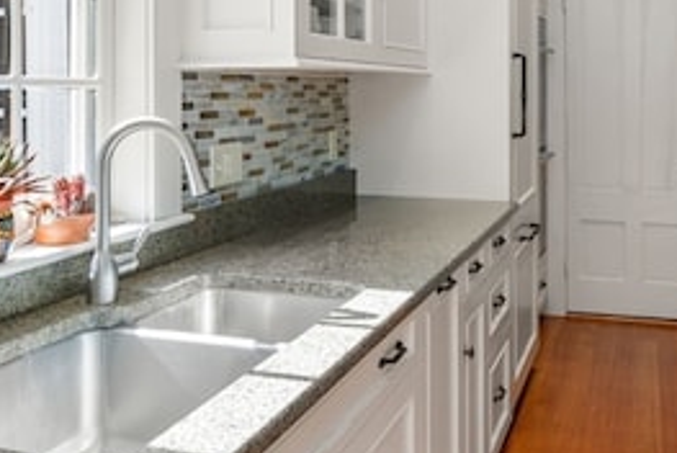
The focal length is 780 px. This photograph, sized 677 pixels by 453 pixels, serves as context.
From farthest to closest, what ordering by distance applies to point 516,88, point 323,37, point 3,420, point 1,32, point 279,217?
point 516,88
point 279,217
point 323,37
point 1,32
point 3,420

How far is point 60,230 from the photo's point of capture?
169 cm

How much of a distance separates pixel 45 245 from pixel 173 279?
26cm

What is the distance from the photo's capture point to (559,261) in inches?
172

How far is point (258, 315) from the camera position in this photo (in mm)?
1717

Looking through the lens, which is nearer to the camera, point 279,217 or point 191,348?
point 191,348

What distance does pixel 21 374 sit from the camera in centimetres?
136

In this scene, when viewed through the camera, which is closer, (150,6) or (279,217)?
(150,6)

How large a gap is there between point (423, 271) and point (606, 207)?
9.35 ft

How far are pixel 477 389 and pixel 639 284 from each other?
7.79 ft

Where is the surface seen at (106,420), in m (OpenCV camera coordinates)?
(-0.38, 0.32, 1.43)

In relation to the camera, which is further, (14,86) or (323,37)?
(323,37)

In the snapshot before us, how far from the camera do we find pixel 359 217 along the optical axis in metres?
2.52

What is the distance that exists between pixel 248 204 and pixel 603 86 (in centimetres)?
267

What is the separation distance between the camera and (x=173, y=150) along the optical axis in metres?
1.92

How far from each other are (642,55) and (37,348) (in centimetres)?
362

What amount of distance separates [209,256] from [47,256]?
17.8 inches

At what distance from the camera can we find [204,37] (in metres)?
1.88

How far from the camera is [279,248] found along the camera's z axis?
2.06 meters

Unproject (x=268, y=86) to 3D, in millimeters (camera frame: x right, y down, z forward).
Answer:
(-205, -438, 2411)

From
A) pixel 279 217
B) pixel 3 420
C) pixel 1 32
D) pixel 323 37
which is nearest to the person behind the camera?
pixel 3 420

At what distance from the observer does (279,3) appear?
1.80 metres

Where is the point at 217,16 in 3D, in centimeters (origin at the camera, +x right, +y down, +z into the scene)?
(-28, -51, 187)
